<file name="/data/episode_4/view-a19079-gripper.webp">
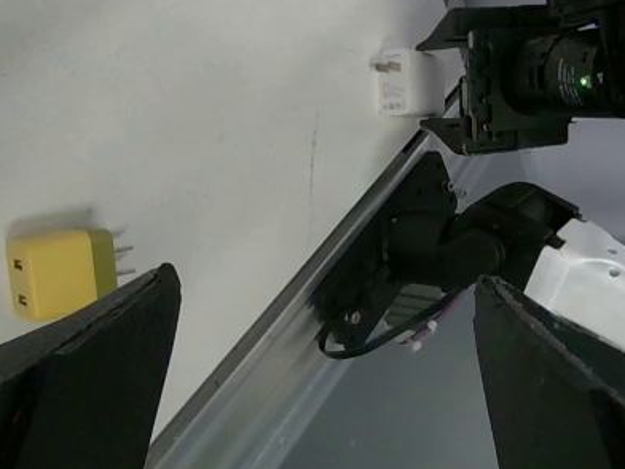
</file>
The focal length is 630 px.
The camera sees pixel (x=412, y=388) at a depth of 597 mm.
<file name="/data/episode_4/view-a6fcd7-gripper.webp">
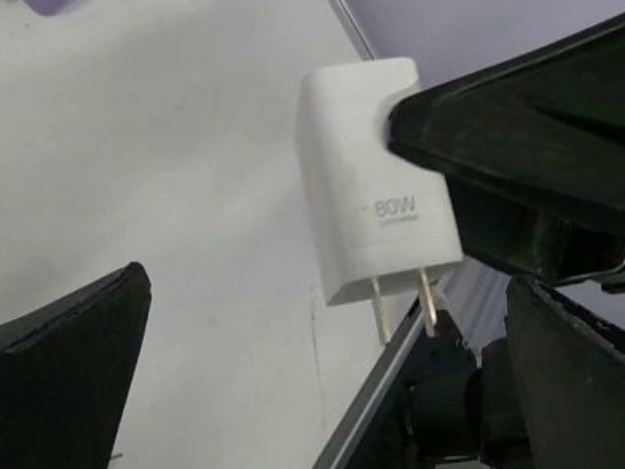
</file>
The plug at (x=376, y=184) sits 152 mm from the camera.
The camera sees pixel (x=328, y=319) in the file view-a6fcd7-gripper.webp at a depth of 466 mm.
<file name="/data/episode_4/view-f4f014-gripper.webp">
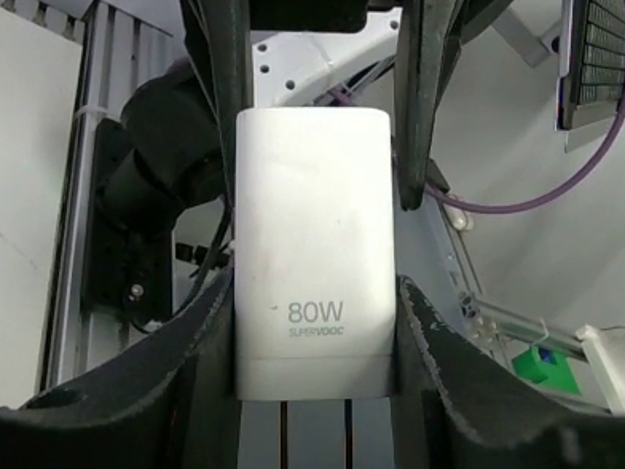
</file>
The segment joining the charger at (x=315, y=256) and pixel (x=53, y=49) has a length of 577 mm.
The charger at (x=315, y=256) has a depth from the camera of 120 mm.
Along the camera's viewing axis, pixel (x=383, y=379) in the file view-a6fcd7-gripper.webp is 485 mm out.
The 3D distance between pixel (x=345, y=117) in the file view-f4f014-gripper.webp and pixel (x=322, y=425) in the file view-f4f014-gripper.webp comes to 465 mm.
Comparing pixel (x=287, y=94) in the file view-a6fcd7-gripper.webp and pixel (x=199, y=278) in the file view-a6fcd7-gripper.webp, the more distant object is pixel (x=287, y=94) in the file view-a6fcd7-gripper.webp.
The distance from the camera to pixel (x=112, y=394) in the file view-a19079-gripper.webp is 113 mm.
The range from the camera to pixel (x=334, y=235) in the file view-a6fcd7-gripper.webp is 153 mm.
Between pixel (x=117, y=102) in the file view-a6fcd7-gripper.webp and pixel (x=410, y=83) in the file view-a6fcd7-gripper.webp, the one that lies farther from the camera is pixel (x=117, y=102) in the file view-a6fcd7-gripper.webp.
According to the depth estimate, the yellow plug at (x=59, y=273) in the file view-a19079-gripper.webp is 316 mm from the camera.
